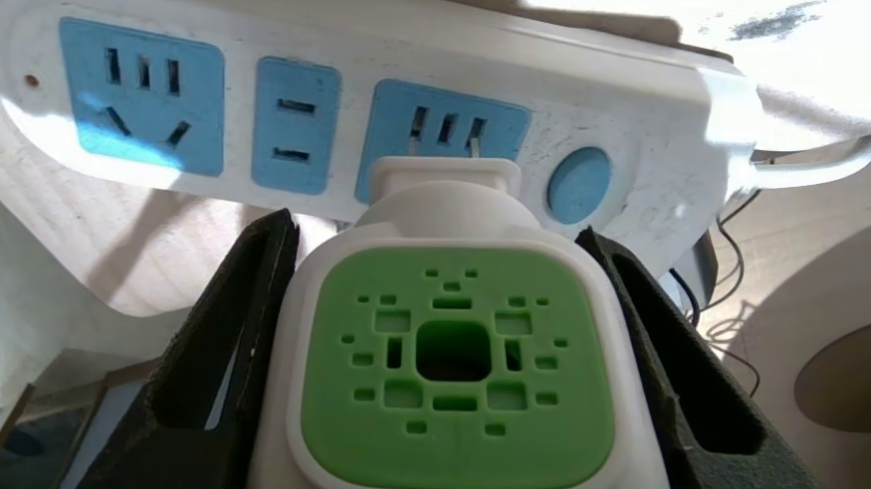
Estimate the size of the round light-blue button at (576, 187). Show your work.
True size ≈ 2.1 cm
Opposite edges: (557, 219), (600, 149)
Size in the image = √((600 - 557)² + (219 - 149)²) = 82 px
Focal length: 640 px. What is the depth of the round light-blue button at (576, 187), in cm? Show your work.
Distance = focal length · true size / size in the image = 640 · 2.1 / 82 = 16.4 cm
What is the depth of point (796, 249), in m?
1.134
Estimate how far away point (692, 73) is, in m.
0.153
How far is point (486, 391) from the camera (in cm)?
7.7
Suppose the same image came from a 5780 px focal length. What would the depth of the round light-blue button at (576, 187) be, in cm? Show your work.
Distance = focal length · true size / size in the image = 5780 · 2.1 / 82 = 148.0 cm
